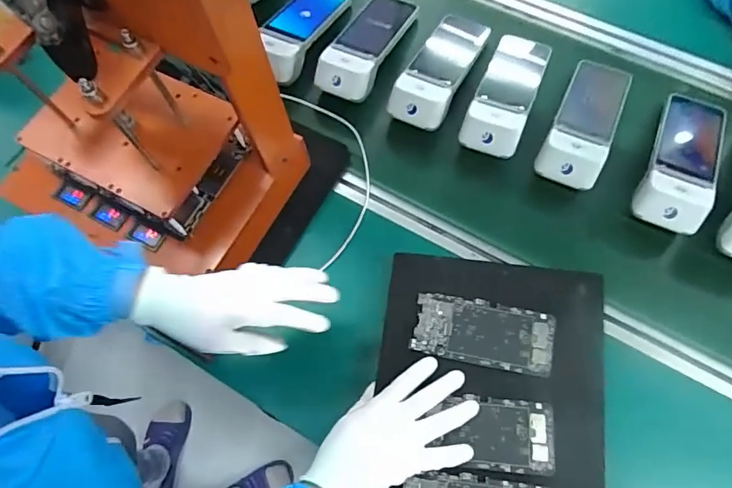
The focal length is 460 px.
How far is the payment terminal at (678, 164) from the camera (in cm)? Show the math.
Opposite edges: (707, 103), (663, 229)
Actual size ≈ 17.9 cm
Size in pixels = √((707 - 663)² + (229 - 103)²) = 133 px
Depth = focal length × actual size / size in pixels = 460 × 17.9 / 133 = 61.9 cm
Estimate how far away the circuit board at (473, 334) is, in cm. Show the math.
Opposite edges: (417, 320), (553, 347)
Actual size ≈ 15.6 cm
Size in pixels = √((553 - 417)² + (347 - 320)²) = 139 px
Depth = focal length × actual size / size in pixels = 460 × 15.6 / 139 = 51.6 cm
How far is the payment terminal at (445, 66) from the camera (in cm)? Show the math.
Opposite edges: (466, 18), (407, 124)
Actual size ≈ 18.3 cm
Size in pixels = √((466 - 407)² + (124 - 18)²) = 121 px
Depth = focal length × actual size / size in pixels = 460 × 18.3 / 121 = 69.6 cm
